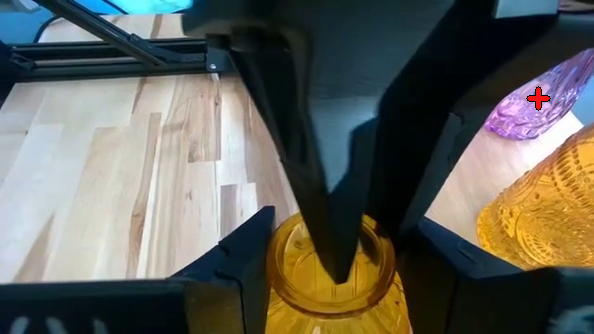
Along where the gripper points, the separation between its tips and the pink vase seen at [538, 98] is thirteen centimetres.
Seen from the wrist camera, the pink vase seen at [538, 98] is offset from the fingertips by seventeen centimetres to the right.
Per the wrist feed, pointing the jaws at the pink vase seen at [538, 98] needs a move up.
